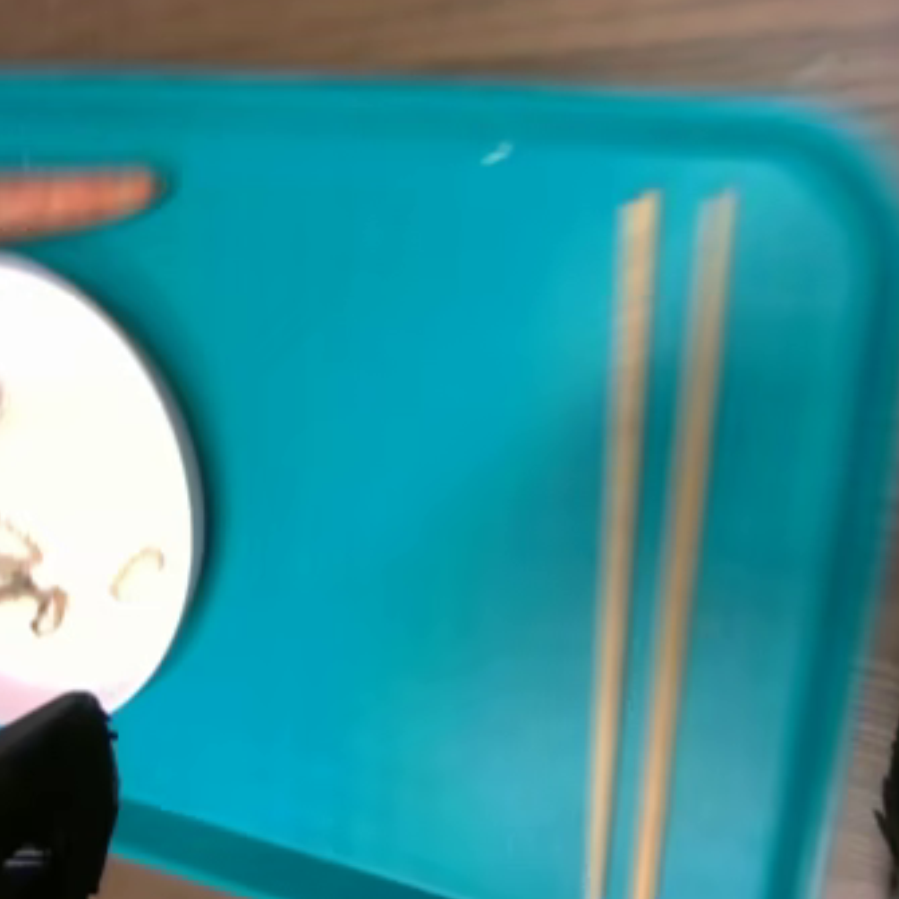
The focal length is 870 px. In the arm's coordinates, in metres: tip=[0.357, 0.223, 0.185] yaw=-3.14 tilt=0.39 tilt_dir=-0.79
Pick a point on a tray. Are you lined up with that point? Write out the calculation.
Tray: pixel (358, 283)
Spot straight below the gripper: (666, 453)
Offset right in the image ≈ -0.108 m
Offset up in the image ≈ 0.053 m
Image right, in the arm's axes = (cos(yaw), sin(yaw)) = (cos(-3.14), sin(-3.14)) = (-1.000, -0.002)
Image up, in the arm's axes = (-sin(yaw), cos(yaw)) = (0.002, -1.000)
Move = offset right · image right + offset up · image up = -0.108 · (-1.000, -0.002) + 0.053 · (0.002, -1.000) = (0.108, -0.053) m
Target = tip + move = (0.357, 0.223) + (0.108, -0.053) = (0.465, 0.170) m
Distance to move = √(0.108² + (-0.053)²) = 0.120 m
Lined up (within 0.02 m)? 0.120 ≥ 0.02, so no
